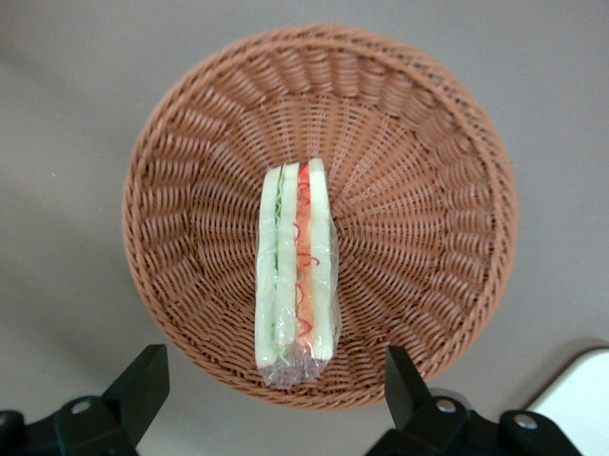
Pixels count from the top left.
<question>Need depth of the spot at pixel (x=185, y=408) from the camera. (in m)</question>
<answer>The camera is 0.381 metres from the spot at pixel (x=185, y=408).</answer>
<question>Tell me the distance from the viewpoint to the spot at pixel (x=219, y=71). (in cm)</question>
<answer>25.2 centimetres from the camera.</answer>
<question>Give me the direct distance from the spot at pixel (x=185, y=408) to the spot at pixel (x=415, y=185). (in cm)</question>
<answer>That's roughly 31.8 centimetres.</answer>
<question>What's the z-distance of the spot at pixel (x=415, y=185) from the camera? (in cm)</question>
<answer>I'd estimate 29.7 centimetres.</answer>
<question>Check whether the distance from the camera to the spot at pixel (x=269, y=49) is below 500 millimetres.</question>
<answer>yes</answer>
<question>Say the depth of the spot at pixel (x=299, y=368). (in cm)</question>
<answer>Somewhere near 22.1 centimetres.</answer>
